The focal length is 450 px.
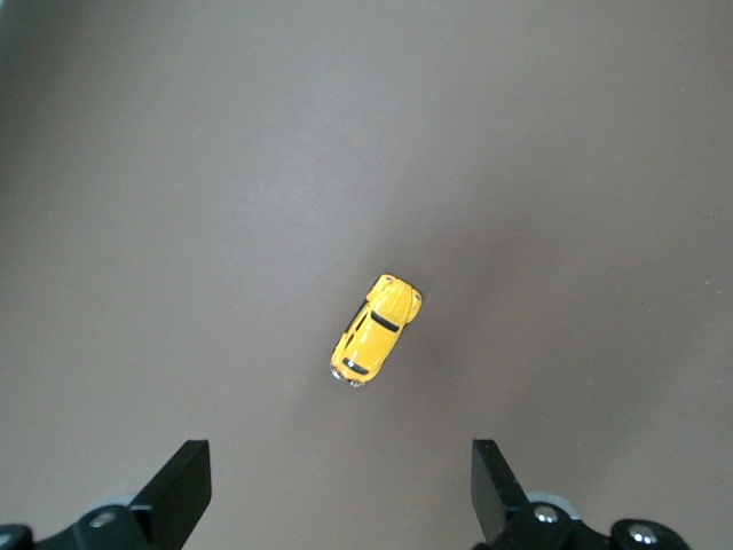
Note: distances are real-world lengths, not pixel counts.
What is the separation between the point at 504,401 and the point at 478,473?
32.4cm

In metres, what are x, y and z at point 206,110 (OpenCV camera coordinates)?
(-0.147, -0.153, 0.398)

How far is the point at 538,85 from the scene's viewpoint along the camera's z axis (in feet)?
1.315

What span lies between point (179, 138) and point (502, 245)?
31.5cm

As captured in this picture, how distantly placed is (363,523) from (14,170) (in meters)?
0.479

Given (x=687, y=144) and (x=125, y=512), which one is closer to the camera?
(x=125, y=512)

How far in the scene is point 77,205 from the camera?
16.05 inches

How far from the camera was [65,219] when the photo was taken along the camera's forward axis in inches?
16.12

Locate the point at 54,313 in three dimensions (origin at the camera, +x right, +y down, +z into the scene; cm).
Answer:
(-30.3, 3.2, 42.2)

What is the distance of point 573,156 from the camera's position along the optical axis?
411 millimetres

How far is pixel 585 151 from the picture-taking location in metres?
0.410

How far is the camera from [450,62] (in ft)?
1.301

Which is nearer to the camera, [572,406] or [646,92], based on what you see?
[646,92]

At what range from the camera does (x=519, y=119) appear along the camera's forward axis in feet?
1.329

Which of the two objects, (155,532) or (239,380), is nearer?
(155,532)

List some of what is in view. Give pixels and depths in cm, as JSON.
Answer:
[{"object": "car", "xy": [376, 329], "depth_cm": 40.0}]

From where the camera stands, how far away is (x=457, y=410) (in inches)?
17.51

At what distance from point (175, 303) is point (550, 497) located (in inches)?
16.86
